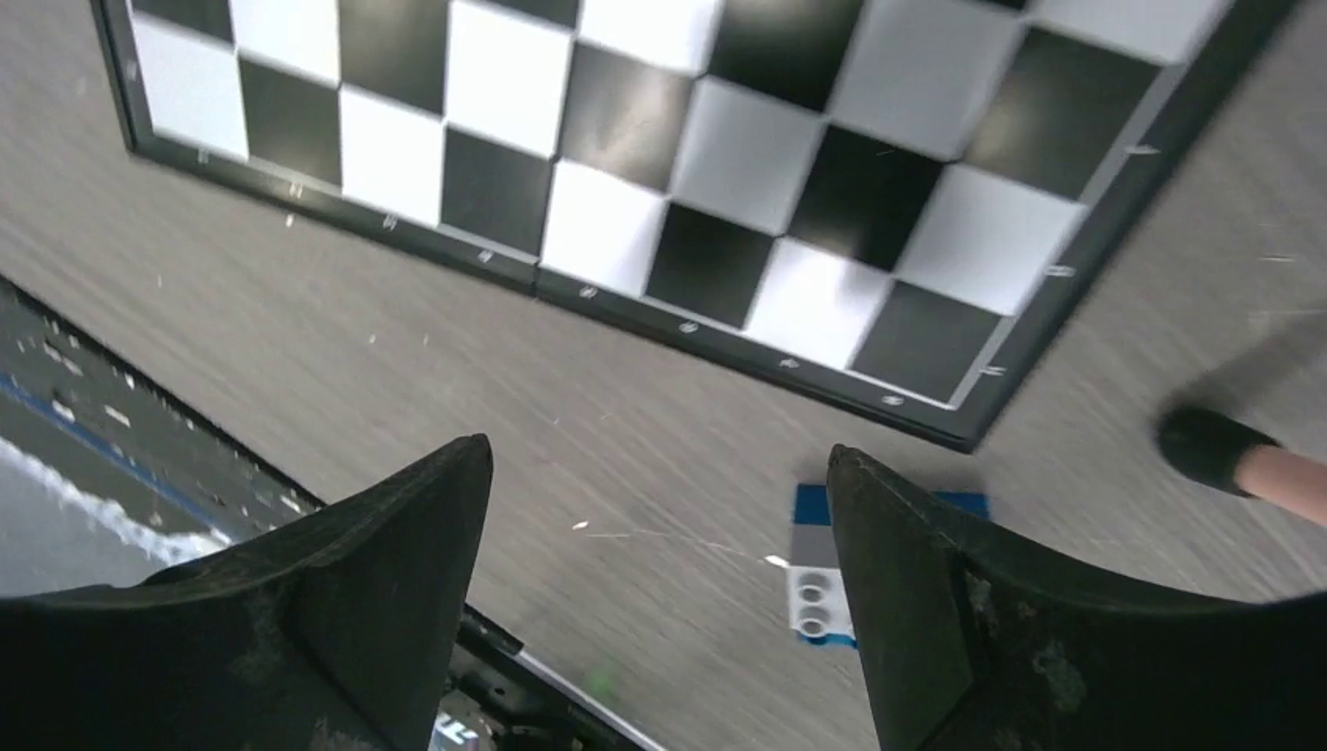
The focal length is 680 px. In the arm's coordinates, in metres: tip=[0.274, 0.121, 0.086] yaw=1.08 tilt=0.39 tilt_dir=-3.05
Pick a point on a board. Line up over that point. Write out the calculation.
Board: pixel (827, 186)
Where the gripper would land: (704, 325)
Gap right in the image ~ 0.031 m
Gap up in the image ~ 0.045 m
Image right, in the arm's axes = (cos(yaw), sin(yaw)) = (cos(1.08), sin(1.08)) = (0.471, 0.882)
Image up, in the arm's axes = (-sin(yaw), cos(yaw)) = (-0.882, 0.471)
Move = gap right * image right + gap up * image up = 0.031 * (0.471, 0.882) + 0.045 * (-0.882, 0.471) = (-0.025, 0.049) m
New position = tip + move = (0.274, 0.121) + (-0.025, 0.049) = (0.249, 0.170) m
Length of the move = sqrt((-0.025)**2 + 0.049**2) = 0.055 m
Already lined up (within 0.02 m)? 0.055 >= 0.02, so no
